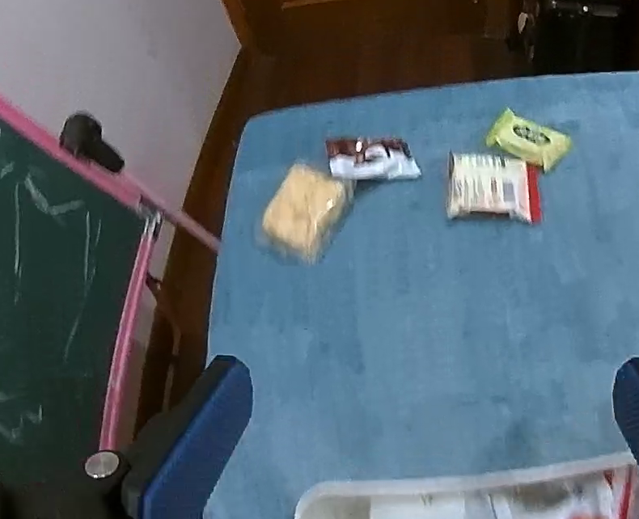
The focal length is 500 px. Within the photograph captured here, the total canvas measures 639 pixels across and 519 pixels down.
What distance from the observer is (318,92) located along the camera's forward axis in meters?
1.531

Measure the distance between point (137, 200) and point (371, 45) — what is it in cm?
118.2

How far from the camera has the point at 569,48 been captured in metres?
1.014

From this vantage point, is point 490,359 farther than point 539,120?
No

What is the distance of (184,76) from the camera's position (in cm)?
133.0

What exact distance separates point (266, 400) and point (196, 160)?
116.0cm

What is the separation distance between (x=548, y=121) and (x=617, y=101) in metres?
0.086

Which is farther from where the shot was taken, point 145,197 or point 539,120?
point 145,197

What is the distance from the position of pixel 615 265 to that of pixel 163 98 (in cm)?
119.3

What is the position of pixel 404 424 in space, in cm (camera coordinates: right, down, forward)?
(5.9, 12.3, 34.9)

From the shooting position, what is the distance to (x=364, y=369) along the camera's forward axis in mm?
379

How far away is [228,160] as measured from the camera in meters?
1.486

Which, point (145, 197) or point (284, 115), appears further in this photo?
point (145, 197)

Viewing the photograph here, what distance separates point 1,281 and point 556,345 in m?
0.583

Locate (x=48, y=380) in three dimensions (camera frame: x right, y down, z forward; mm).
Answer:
(-337, 147, 530)

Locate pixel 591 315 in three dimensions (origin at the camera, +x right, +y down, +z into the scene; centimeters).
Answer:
(20.8, 4.7, 34.1)

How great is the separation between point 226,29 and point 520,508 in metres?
1.643

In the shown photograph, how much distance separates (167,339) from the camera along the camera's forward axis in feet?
3.972

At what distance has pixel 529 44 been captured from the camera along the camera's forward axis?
1134mm

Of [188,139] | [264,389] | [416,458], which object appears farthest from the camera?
[188,139]

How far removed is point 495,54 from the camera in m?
1.419

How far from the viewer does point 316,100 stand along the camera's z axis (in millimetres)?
1514

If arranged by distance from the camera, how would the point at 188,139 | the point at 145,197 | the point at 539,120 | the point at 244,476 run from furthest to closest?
1. the point at 188,139
2. the point at 145,197
3. the point at 539,120
4. the point at 244,476
